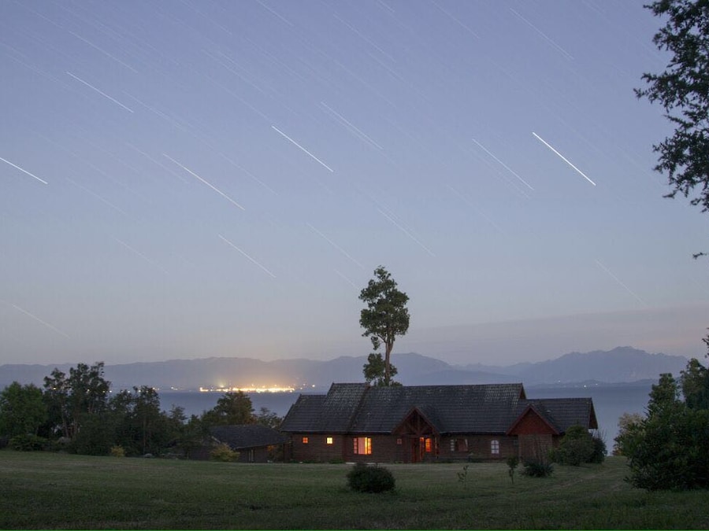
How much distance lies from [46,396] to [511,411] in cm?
3375

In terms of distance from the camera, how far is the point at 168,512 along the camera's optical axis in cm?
1565

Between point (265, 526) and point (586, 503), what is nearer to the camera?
point (265, 526)

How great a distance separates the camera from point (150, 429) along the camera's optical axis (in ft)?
158

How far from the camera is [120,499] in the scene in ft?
56.3

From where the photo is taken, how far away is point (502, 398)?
52.7 metres

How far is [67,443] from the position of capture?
46874mm

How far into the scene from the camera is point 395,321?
64.6 meters

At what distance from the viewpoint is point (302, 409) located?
56839 mm

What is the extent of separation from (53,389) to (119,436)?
31.1 feet

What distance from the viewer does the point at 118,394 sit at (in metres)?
52.0

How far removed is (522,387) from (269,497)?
36.6 metres

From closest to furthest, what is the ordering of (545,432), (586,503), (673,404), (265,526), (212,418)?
(265,526), (586,503), (673,404), (545,432), (212,418)

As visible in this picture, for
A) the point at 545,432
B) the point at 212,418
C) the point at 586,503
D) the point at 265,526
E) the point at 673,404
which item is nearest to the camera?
the point at 265,526

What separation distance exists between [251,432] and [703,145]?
4460cm

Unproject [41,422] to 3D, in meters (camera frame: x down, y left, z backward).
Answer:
(11.01, 21.99, -49.70)

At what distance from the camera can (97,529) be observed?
43.9 ft

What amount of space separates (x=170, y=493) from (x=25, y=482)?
4393 mm

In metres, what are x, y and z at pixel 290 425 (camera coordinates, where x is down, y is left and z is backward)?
(12.40, 4.97, -55.51)

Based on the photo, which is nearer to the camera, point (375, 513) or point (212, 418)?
point (375, 513)

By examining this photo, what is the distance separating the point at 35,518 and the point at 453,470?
24.8 meters

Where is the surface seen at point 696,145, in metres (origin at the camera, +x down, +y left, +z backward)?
(-3.00, -8.50, -18.38)

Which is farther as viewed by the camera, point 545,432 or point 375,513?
point 545,432
